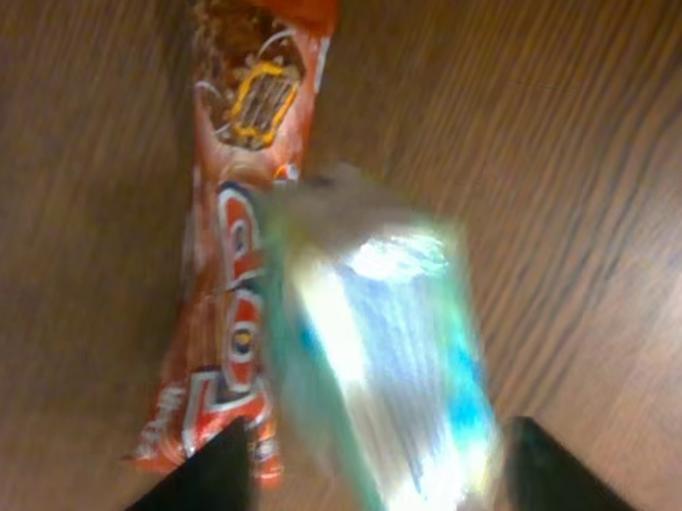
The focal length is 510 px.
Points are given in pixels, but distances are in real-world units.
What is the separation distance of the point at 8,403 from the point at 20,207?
0.077m

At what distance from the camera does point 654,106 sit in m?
0.174

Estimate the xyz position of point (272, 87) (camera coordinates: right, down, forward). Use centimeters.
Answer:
(-2.2, -5.4, 16.5)

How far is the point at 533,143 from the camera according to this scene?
18.0cm

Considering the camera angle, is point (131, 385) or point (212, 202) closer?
point (212, 202)

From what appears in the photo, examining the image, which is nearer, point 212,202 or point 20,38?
point 212,202

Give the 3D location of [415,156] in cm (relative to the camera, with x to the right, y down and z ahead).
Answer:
(2.8, -3.7, 18.5)

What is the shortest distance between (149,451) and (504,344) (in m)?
0.127

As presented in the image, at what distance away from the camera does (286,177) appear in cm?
16.6

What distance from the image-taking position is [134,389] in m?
0.201

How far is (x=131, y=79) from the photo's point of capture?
0.194 meters

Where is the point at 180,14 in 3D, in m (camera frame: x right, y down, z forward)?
(-0.059, -0.089, 0.190)

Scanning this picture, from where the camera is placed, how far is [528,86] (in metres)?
0.179

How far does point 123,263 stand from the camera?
19.9 cm

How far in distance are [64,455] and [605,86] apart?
0.821 feet

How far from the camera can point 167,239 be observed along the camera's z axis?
0.643ft

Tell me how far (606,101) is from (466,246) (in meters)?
0.073

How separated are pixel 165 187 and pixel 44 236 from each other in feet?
0.169

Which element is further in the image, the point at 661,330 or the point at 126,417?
the point at 126,417

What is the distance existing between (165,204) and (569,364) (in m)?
0.163

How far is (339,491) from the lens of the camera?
0.636ft
